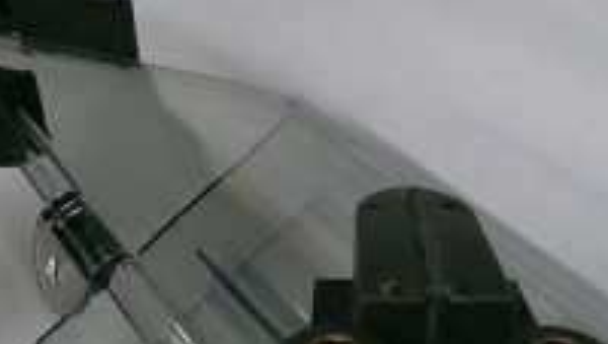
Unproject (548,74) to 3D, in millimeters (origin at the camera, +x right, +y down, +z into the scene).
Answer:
(105, -42, 280)

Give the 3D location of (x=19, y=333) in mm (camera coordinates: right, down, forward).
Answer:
(-126, 72, 296)

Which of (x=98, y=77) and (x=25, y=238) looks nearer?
(x=98, y=77)

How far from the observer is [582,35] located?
28.6 cm

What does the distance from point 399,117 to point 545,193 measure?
75 mm

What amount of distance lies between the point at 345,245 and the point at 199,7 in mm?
197

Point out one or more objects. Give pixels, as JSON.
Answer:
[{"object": "box", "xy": [156, 330]}]

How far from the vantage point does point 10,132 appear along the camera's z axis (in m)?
0.160

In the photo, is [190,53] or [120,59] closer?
[120,59]

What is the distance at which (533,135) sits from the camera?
0.265 m

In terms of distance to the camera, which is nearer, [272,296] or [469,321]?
[469,321]

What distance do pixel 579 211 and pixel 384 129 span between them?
92mm

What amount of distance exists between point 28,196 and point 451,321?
313 millimetres

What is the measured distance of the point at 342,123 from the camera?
30.4cm

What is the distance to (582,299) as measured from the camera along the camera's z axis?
219 millimetres

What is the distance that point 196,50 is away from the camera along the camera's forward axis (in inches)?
14.64

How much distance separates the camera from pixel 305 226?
10.84 inches

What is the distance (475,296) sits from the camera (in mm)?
77
